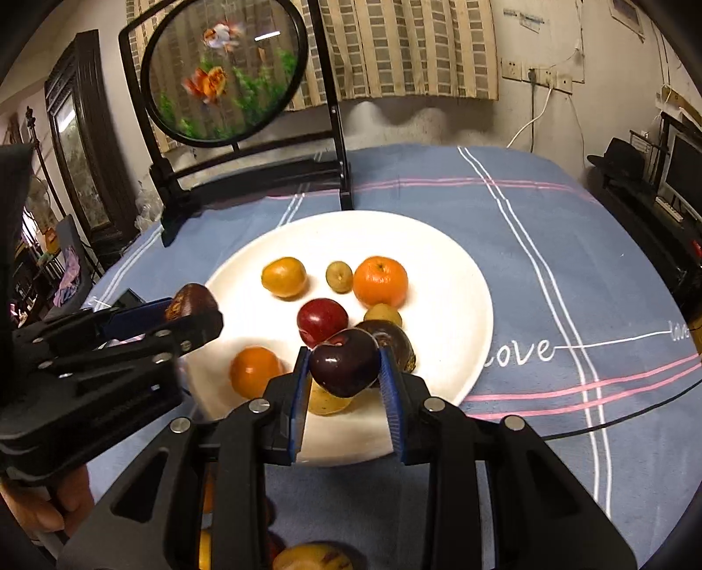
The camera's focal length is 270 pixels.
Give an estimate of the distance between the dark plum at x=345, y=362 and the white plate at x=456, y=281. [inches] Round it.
6
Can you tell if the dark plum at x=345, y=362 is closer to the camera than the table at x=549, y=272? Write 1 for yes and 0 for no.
1
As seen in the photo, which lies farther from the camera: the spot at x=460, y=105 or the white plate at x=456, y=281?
spot at x=460, y=105
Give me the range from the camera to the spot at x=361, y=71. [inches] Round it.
28
